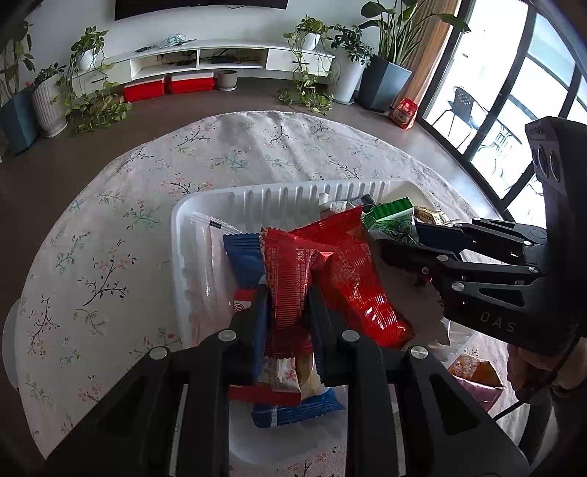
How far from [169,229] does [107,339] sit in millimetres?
112

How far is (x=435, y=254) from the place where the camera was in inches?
4.93

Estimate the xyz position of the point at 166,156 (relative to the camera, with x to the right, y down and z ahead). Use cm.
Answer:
(-14.8, -9.8, 24.1)

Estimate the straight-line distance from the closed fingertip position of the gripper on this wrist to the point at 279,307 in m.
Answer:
0.024

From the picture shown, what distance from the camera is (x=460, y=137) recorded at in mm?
1784

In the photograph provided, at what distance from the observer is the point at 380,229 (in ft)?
0.516

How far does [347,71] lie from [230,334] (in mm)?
2024

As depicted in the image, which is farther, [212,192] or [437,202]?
[437,202]

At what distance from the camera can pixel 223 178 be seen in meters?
0.231

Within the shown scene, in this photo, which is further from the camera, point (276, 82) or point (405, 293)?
point (276, 82)

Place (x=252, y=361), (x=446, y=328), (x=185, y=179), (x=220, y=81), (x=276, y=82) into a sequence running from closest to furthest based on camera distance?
(x=252, y=361) → (x=446, y=328) → (x=185, y=179) → (x=220, y=81) → (x=276, y=82)

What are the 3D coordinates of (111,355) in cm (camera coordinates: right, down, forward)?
(-12.9, 8.9, 11.2)

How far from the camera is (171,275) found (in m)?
0.163

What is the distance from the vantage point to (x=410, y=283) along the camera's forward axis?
140mm

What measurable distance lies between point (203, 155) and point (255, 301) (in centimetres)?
21.2

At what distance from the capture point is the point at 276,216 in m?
0.206

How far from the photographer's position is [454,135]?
1841 mm

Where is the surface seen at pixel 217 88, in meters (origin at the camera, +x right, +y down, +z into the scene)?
(-0.541, -1.151, 1.450)

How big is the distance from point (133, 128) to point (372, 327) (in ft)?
4.865

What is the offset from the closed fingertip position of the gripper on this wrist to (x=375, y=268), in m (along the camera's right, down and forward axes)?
(0.061, -0.012, 0.015)

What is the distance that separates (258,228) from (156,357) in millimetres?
149

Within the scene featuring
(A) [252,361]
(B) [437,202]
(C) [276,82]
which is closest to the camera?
(A) [252,361]

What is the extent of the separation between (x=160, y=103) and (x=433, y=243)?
174.7 cm

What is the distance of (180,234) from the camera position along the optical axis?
14.9 cm

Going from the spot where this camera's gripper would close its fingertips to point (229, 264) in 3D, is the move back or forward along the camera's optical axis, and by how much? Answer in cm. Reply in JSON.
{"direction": "forward", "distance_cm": 2.5}

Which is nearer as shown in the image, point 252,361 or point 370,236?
point 252,361

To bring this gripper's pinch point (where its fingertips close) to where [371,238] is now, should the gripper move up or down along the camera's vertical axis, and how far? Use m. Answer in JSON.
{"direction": "up", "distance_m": 0.033}
